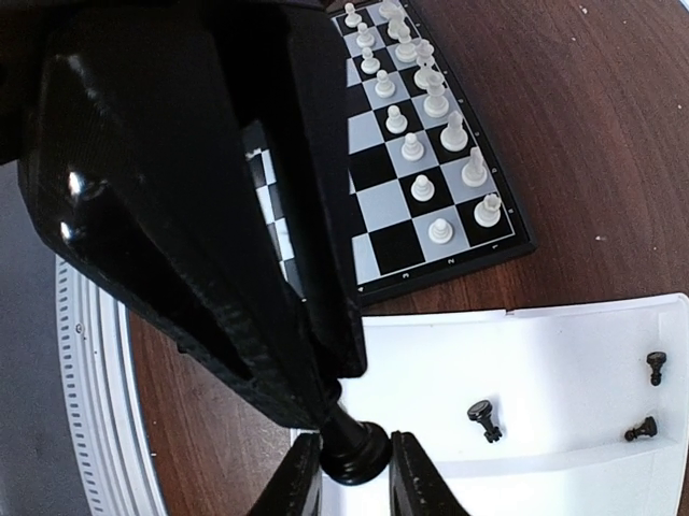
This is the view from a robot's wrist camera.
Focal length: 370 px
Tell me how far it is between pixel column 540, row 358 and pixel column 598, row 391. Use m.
0.053
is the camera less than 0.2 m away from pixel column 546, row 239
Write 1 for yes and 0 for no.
0
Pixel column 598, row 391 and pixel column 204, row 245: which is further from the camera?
pixel column 598, row 391
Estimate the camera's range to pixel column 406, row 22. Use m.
0.283
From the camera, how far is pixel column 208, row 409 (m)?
0.267
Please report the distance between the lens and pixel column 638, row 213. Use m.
0.223
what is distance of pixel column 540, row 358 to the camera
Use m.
0.219
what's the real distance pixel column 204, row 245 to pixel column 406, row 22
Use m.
0.327
